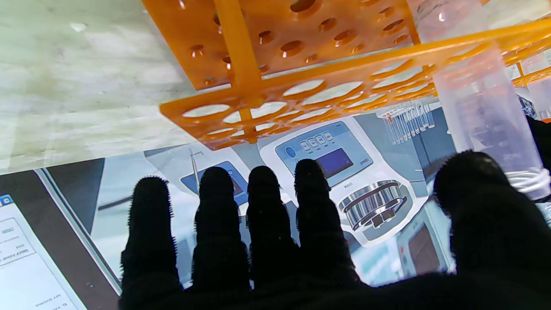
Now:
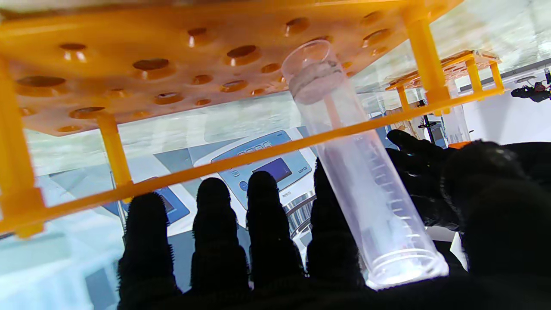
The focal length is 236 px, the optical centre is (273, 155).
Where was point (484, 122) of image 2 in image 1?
out of view
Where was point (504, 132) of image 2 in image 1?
out of view
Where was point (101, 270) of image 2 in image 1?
[185, 241]
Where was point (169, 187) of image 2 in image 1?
[239, 172]
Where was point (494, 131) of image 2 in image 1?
out of view
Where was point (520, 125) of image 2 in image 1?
out of view
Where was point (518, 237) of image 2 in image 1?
on the gripper
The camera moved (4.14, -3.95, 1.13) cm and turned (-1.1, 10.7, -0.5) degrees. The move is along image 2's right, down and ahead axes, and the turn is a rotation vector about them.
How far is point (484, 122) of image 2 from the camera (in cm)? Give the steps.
In image 1: out of view, so can't triangulate
Estimated depth ≈ 299.1 cm
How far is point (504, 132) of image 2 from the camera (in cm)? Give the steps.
In image 1: out of view, so can't triangulate
Estimated depth ≈ 287.0 cm
